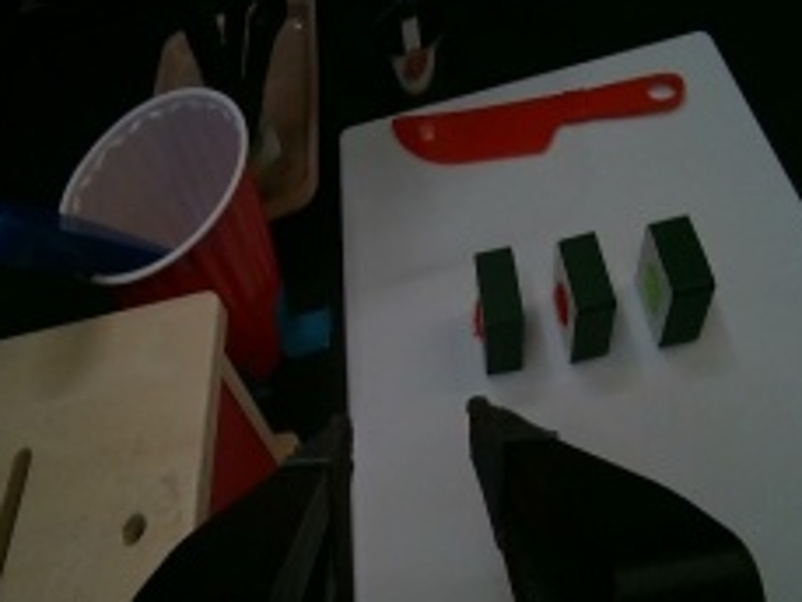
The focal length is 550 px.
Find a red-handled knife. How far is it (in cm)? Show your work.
Pixel: (530, 127)
Edge pixels: (403, 146), (686, 98)
Size in the image = √((686 - 403)² + (146 - 98)²) = 287 px
Physical size ≈ 19.0 cm
Depth = focal length × physical size / size in the image = 550 × 19.0 / 287 = 36.4 cm
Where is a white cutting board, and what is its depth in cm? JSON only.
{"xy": [439, 211], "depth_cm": 36.1}
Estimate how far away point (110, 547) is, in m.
0.178
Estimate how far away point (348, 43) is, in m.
0.460
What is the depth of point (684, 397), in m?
0.280
